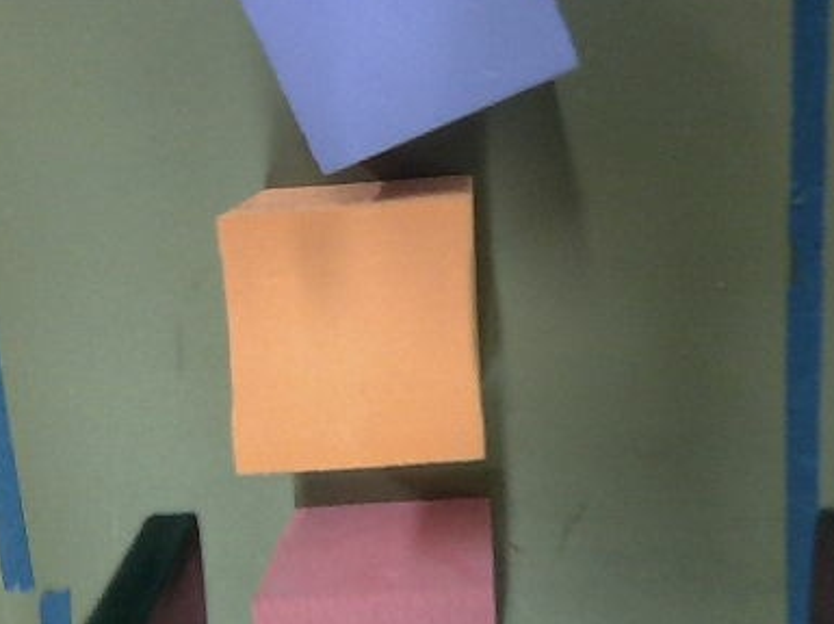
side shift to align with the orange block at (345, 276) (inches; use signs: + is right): -1.3
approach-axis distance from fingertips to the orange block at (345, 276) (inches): 2.9
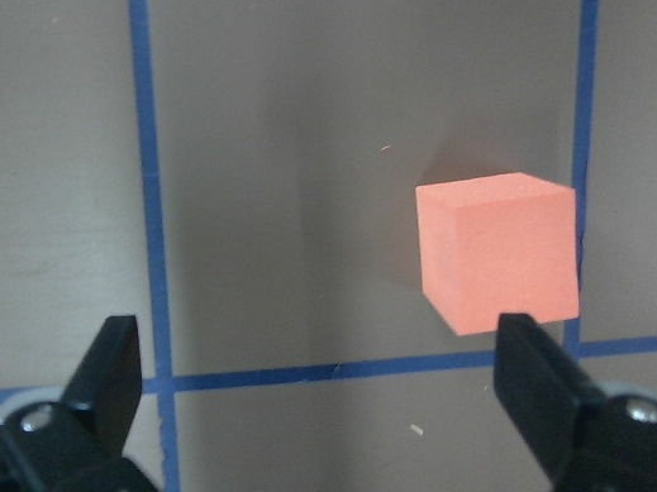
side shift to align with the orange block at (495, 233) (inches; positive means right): 3.5
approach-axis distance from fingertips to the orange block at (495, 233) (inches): 4.8
